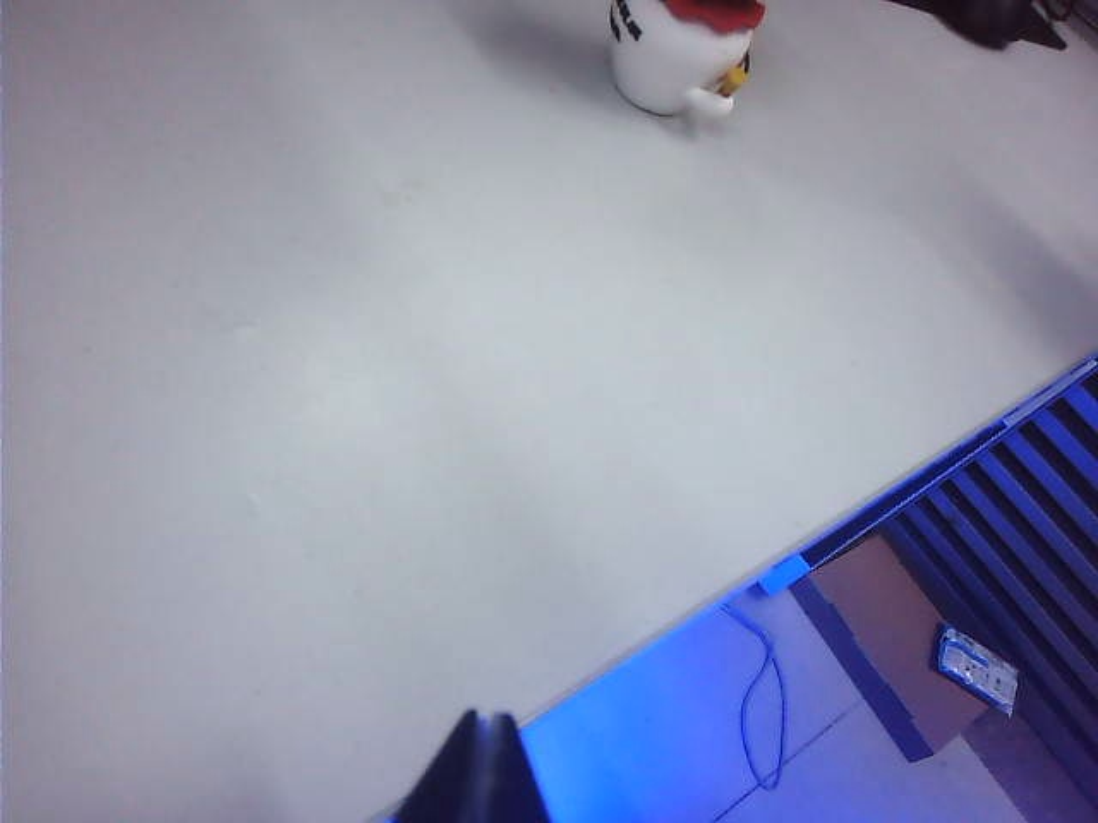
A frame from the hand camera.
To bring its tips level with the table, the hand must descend 64 millimeters.
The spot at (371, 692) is 0 millimeters above the table.
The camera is 161 millimeters above the table.
